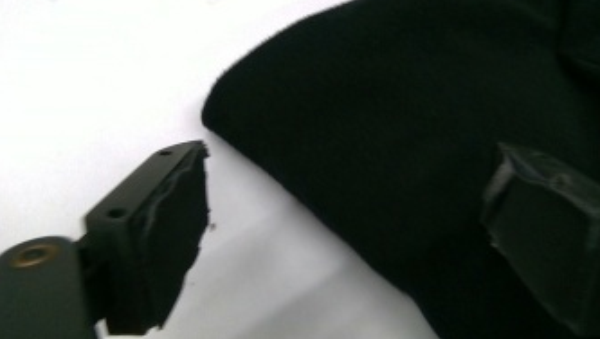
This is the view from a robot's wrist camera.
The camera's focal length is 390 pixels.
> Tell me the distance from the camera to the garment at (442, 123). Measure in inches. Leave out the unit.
5
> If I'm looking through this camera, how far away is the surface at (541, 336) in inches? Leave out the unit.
4
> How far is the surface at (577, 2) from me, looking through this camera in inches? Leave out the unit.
6
